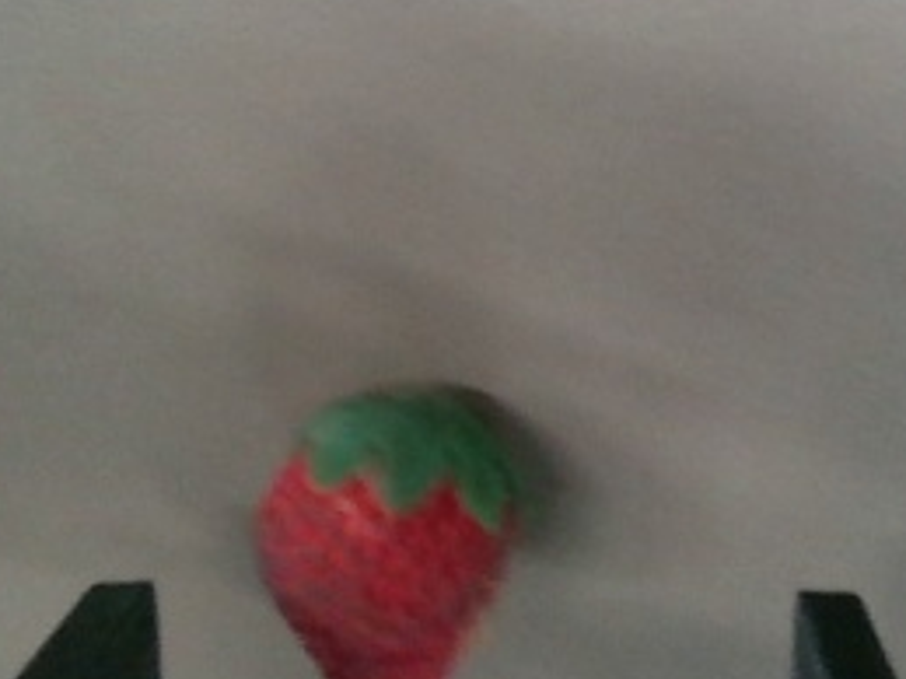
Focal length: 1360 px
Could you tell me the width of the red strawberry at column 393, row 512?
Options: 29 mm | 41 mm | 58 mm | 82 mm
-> 29 mm
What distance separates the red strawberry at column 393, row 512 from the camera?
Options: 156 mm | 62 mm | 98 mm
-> 156 mm
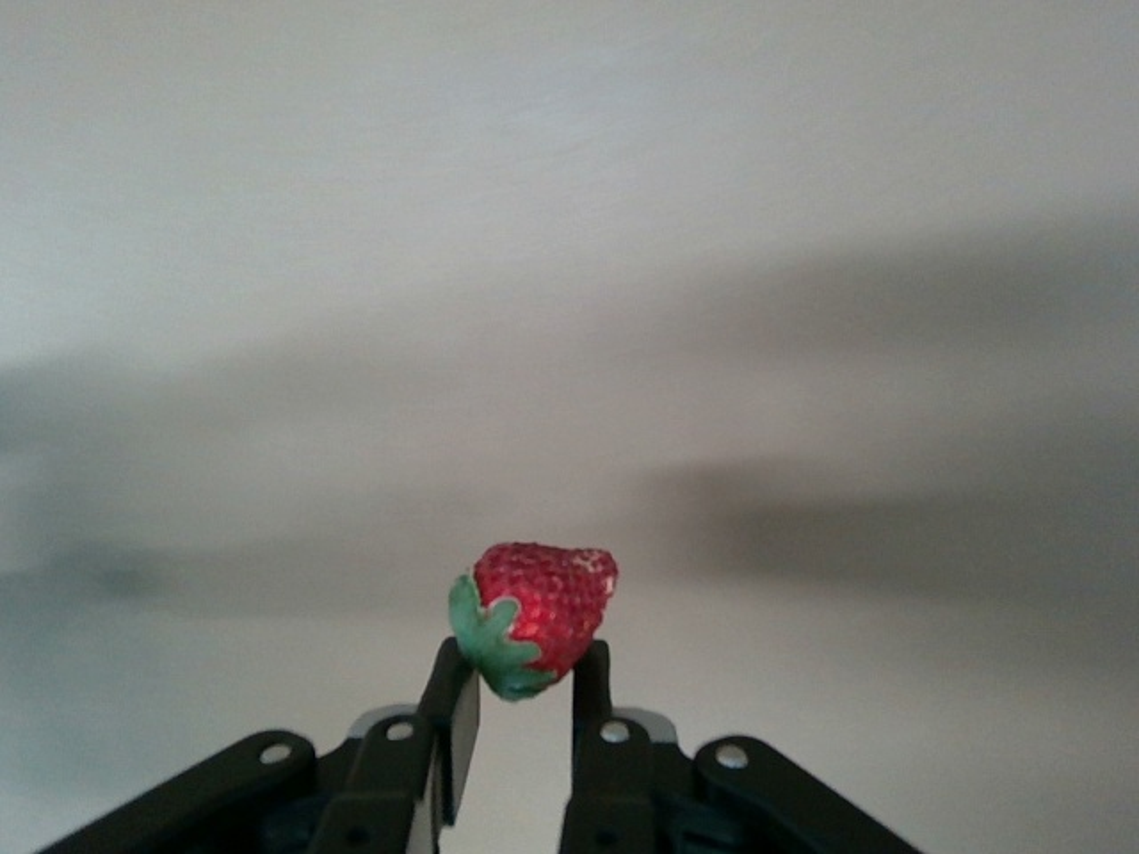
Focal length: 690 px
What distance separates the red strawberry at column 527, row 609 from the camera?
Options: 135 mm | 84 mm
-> 135 mm
